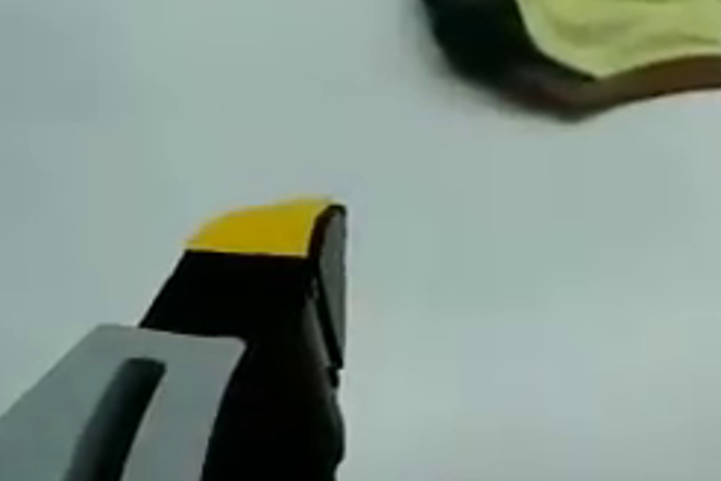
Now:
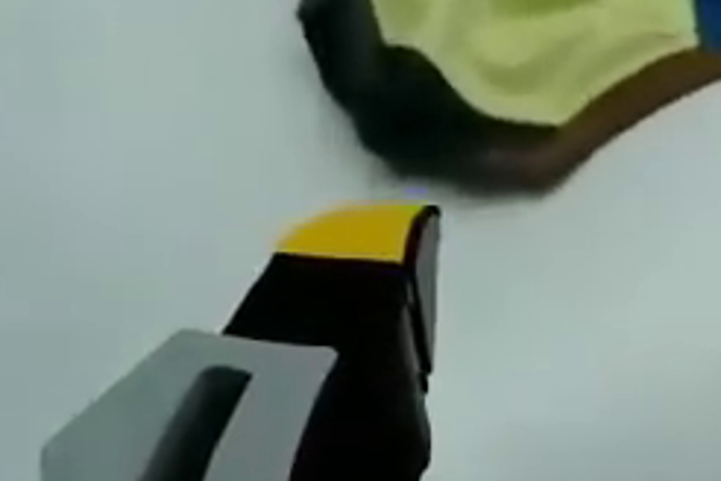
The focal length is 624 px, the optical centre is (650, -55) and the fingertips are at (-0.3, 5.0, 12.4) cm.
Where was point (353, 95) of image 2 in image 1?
[439, 3]
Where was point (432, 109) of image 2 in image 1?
[501, 32]
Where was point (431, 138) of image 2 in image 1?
[492, 55]
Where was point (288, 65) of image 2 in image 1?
out of view
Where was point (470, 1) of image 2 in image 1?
out of view
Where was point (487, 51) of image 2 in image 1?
[557, 7]
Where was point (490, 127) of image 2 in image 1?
[543, 62]
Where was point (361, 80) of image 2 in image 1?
out of view
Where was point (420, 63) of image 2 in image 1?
out of view
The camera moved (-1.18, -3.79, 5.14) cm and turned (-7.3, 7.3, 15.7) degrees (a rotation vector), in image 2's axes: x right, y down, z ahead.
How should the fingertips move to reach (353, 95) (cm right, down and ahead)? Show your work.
In image 1: (439, 3)
Lens distortion: too large to triangulate
Depth by eye: about 23.2 cm
Right of the camera: about -12.3 cm
Down from the camera: about 6.2 cm
Offset = (right, down, depth) - fingertips = (-12.3, 6.2, 23.2) - (-0.3, 5.0, 12.4) = (-12.0, 1.2, 10.8) cm
Between the fingers? no
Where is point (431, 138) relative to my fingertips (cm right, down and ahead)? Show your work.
In image 1: (492, 55)
Lens distortion: too large to triangulate
Depth by eye: about 24.0 cm
Right of the camera: about -9.1 cm
Down from the camera: about 8.1 cm
Offset = (right, down, depth) - fingertips = (-9.1, 8.1, 24.0) - (-0.3, 5.0, 12.4) = (-8.8, 3.1, 11.6) cm
Between the fingers? no
